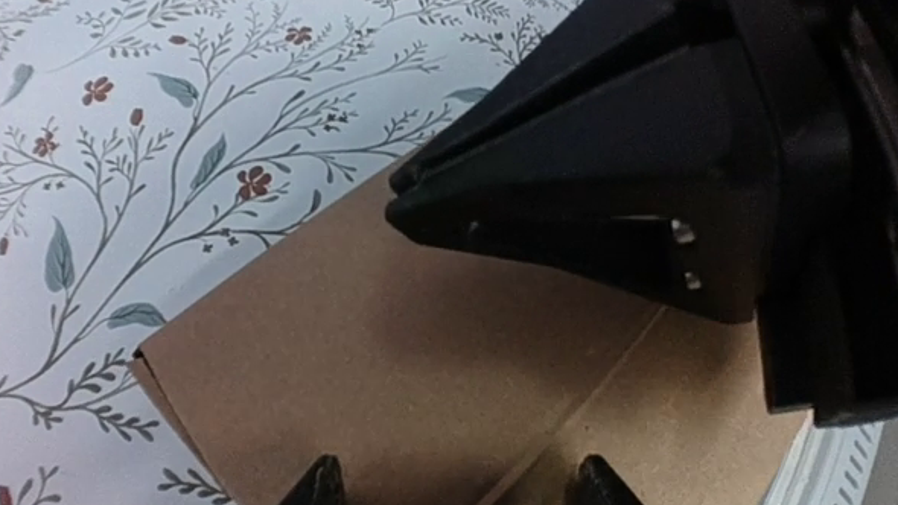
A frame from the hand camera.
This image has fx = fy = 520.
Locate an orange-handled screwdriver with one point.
I can't see the orange-handled screwdriver here.
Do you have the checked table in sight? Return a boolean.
False
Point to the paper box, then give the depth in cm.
x=419, y=361, 12 cm
